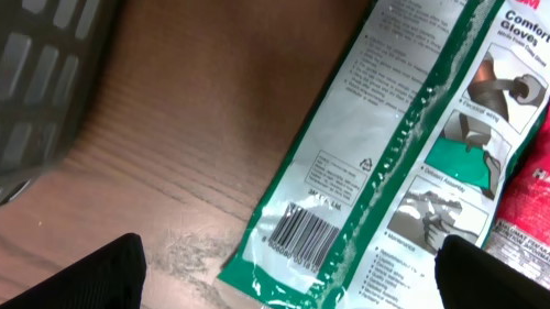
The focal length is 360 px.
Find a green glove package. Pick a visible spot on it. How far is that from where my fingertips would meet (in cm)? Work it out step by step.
Where the fingertips would meet: at (284, 255), depth ≈ 9.5 cm
Green glove package: at (490, 6), depth ≈ 22.6 cm
Ahead = object depth - fingertip depth = 22.6 - 9.5 = 13.1 cm
Right of the fingertips ≈ 13.0 cm
Down from the fingertips ≈ -11.2 cm
Distance = √(ahead² + right² + down²) = √(13.1² + 13.0² + (-11.2)²) = 21.6 cm
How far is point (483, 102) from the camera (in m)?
0.222
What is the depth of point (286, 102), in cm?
23.9
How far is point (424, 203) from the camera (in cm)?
22.4
